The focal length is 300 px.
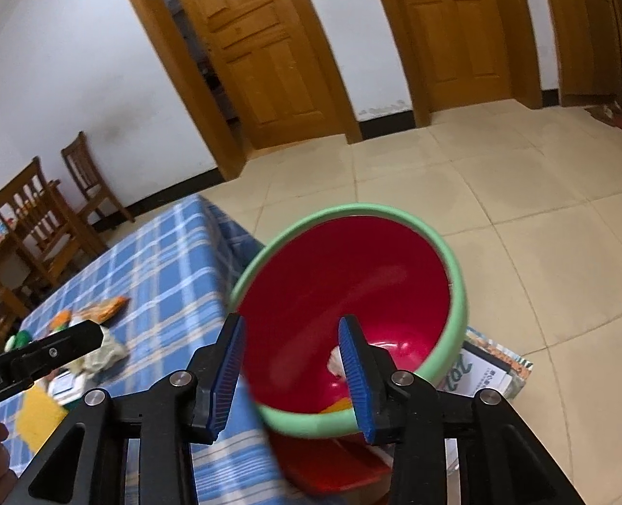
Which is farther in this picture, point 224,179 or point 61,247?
point 224,179

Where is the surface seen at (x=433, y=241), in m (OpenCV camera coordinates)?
(0.114, -0.010, 0.260)

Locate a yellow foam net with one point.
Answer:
(340,404)

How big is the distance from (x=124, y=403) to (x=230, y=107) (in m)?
2.511

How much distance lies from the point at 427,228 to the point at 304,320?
0.226m

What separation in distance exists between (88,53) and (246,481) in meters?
2.421

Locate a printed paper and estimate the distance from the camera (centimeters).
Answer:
(489, 368), 36.3 centimeters

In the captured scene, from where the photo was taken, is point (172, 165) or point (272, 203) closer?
point (272, 203)

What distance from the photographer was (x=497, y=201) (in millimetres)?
985

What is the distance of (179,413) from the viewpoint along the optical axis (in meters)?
0.064

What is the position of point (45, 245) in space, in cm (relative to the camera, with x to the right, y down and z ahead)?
(-139.7, -2.5, 110.7)

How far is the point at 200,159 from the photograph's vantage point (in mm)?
1916

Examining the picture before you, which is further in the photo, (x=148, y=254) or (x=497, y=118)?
(x=497, y=118)

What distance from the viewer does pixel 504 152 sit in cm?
118.5

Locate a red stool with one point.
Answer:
[330,464]

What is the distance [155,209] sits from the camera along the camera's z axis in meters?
2.187

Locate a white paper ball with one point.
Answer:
(334, 361)

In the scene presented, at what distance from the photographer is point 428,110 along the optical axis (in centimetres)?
156.9

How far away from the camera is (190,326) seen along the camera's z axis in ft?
0.843

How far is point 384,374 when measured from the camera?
0.272 feet

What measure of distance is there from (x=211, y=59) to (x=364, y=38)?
1.140m
